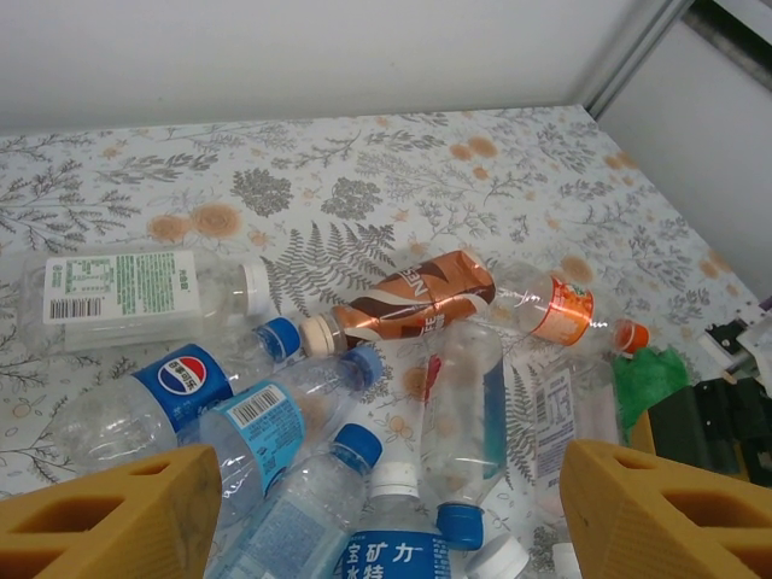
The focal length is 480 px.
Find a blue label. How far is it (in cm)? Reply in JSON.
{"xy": [186, 380], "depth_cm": 28.2}
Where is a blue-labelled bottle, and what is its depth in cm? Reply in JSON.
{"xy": [129, 419], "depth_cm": 26.4}
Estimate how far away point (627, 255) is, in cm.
58.1
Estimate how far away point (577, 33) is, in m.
0.711
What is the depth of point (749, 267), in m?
0.725
